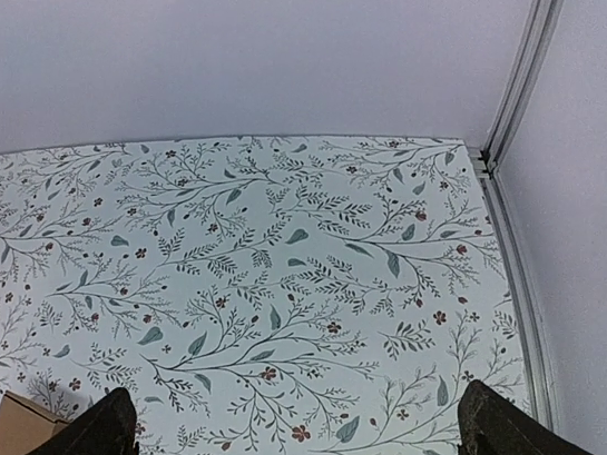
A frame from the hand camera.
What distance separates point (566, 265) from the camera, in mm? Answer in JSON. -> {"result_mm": 403}
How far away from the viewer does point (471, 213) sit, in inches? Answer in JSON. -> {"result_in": 20}
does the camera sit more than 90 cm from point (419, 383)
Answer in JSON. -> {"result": false}
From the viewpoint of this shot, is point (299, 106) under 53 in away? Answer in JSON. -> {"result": true}
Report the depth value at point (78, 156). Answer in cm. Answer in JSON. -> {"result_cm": 62}
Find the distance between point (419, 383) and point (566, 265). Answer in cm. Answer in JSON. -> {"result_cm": 24}
